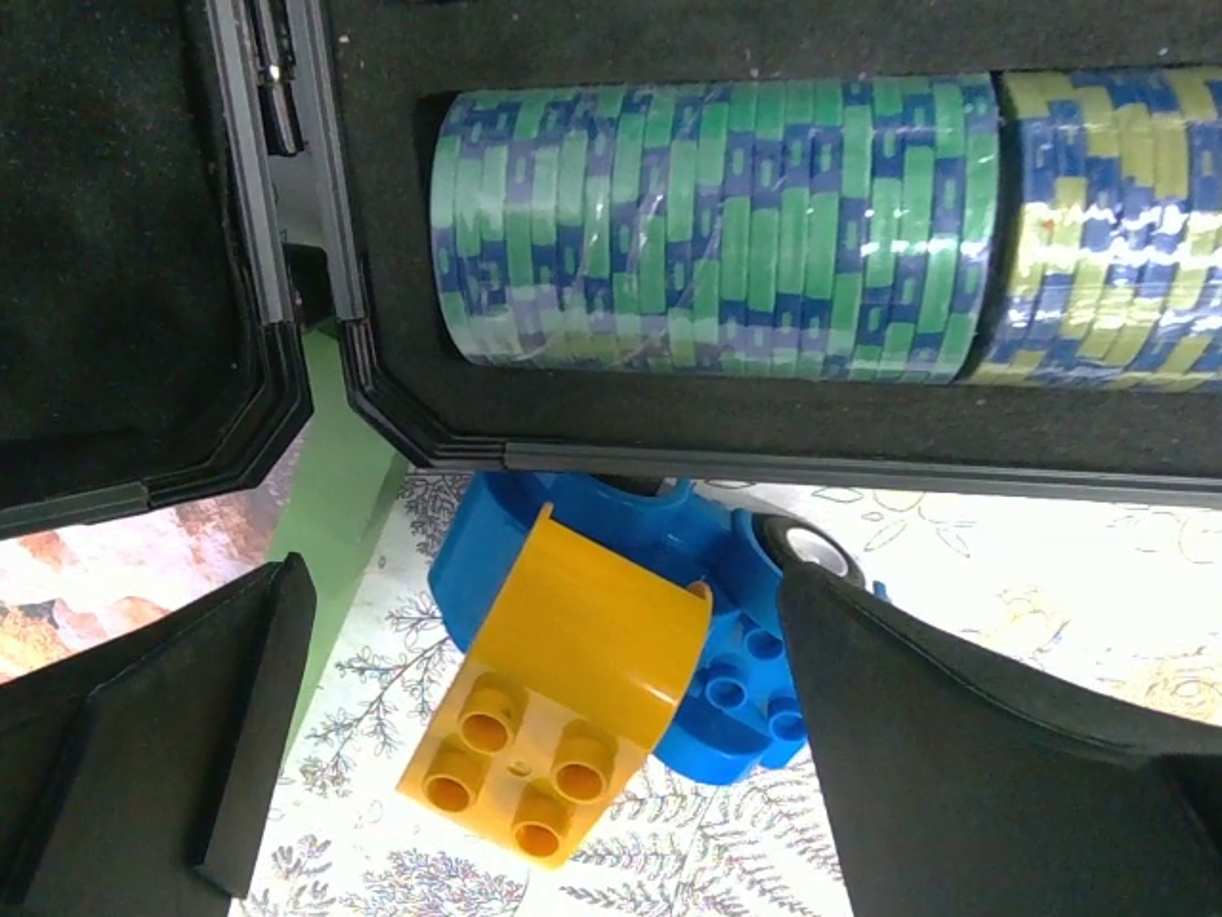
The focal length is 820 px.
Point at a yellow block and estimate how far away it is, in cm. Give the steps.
Position in the image: (550, 721)
Edges: (489, 838), (633, 564)
Apparent size = √((633 - 489)² + (838 - 564)²) = 310 px
Actual size ≈ 5.2 cm
Distance from the camera = focal length × actual size / apparent size = 820 × 5.2 / 310 = 13.8 cm
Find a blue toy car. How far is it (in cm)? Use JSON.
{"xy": [703, 543], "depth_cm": 17.0}
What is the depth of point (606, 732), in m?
0.124
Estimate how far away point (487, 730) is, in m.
0.126
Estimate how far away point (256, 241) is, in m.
0.127
